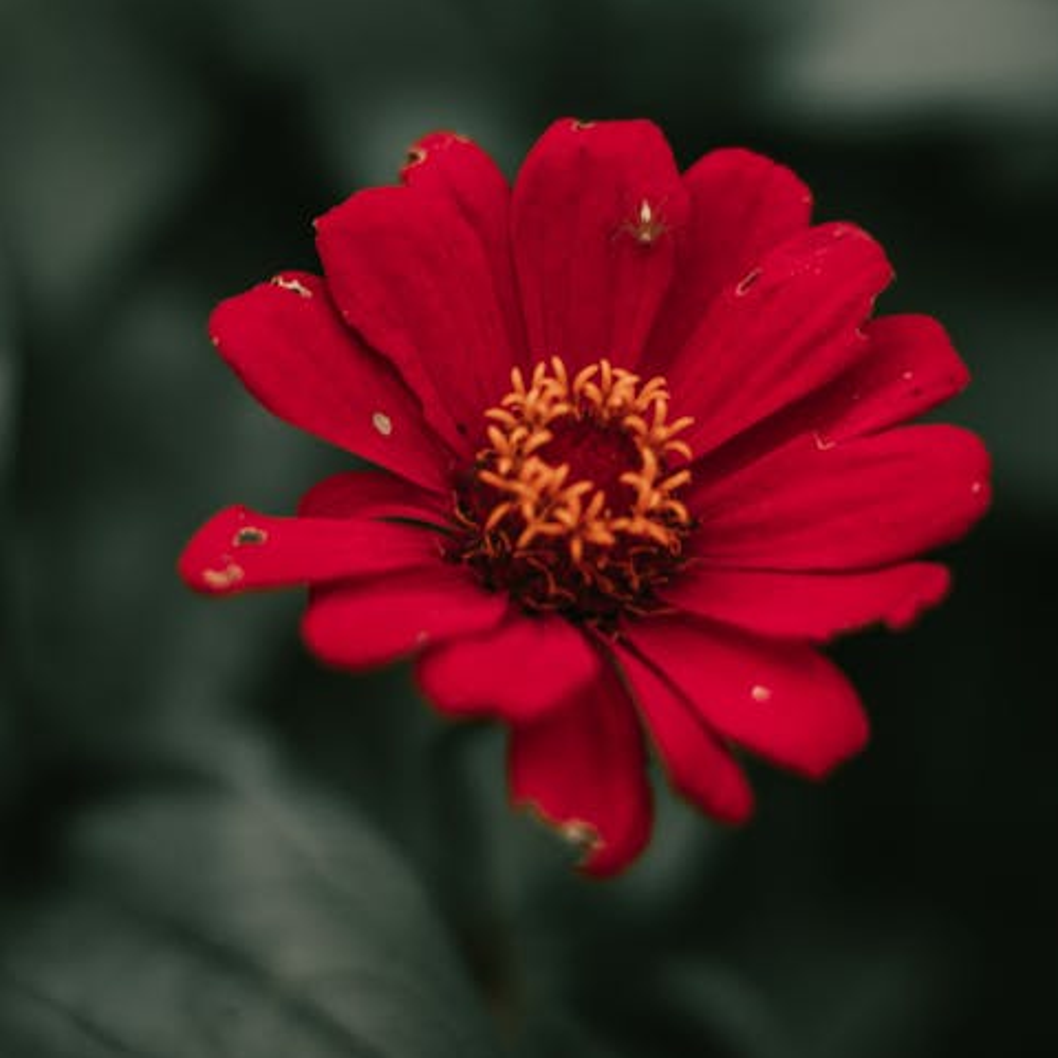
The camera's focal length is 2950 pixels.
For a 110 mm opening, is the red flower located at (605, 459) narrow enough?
Yes
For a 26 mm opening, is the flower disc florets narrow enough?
Yes
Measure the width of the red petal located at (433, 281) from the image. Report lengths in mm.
13 mm
